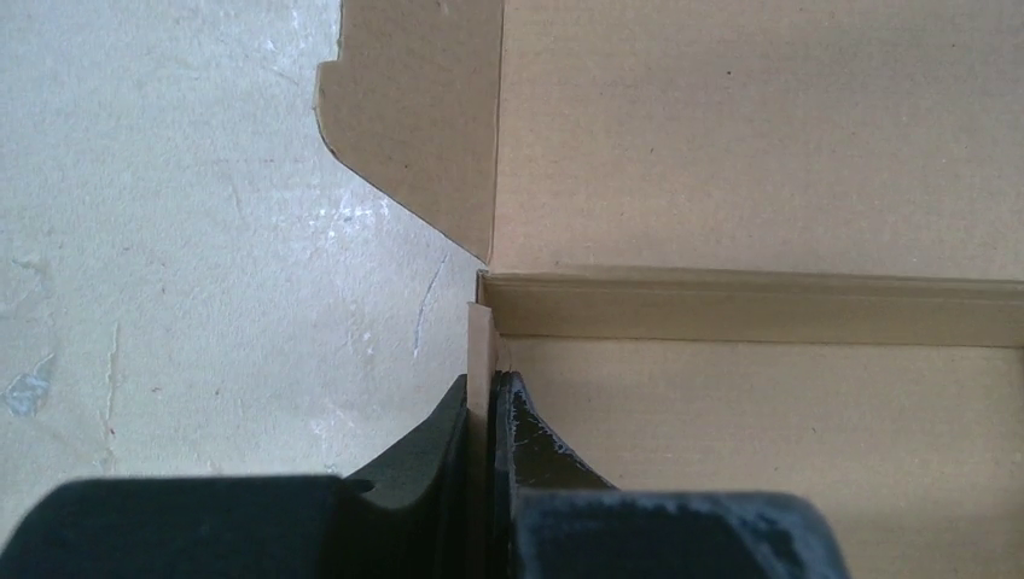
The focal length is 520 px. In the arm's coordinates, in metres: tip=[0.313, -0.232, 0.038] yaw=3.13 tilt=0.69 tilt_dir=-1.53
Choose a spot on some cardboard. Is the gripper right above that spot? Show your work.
Cardboard: at (641, 145)
Going straight down, the gripper lands at: (497, 359)
Offset right in the image ≈ 0.037 m
Offset up in the image ≈ 0.063 m
Image right, in the arm's axes = (cos(yaw), sin(yaw)) = (cos(3.13), sin(3.13)) = (-1.000, 0.012)
Image up, in the arm's axes = (-sin(yaw), cos(yaw)) = (-0.012, -1.000)
Move = offset right * image right + offset up * image up = 0.037 * (-1.000, 0.012) + 0.063 * (-0.012, -1.000) = (-0.038, -0.063) m
Goal = tip + move = (0.313, -0.232) + (-0.038, -0.063) = (0.275, -0.295) m
Distance to move = sqrt((-0.038)^2 + (-0.063)^2) = 0.074 m
Lined up (within 0.02 m)? 0.074 >= 0.02, so no
